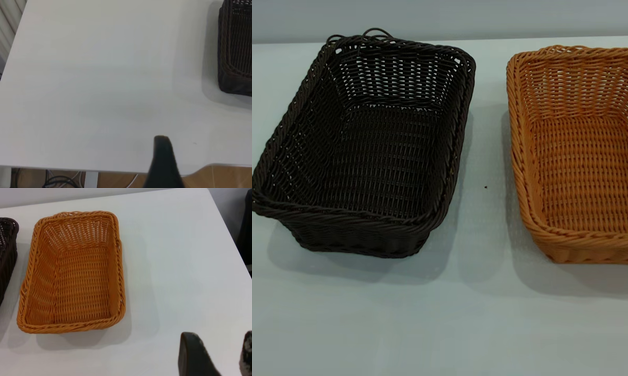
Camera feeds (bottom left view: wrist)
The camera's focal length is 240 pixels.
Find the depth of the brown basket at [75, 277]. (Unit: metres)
approximately 0.564 m
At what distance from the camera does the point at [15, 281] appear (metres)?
approximately 0.574 m
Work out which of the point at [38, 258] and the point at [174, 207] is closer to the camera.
the point at [38, 258]
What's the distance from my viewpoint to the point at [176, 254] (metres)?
approximately 0.590 m
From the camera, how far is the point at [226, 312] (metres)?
approximately 0.498 m
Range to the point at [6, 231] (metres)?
approximately 0.576 m
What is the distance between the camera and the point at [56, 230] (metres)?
approximately 0.590 m
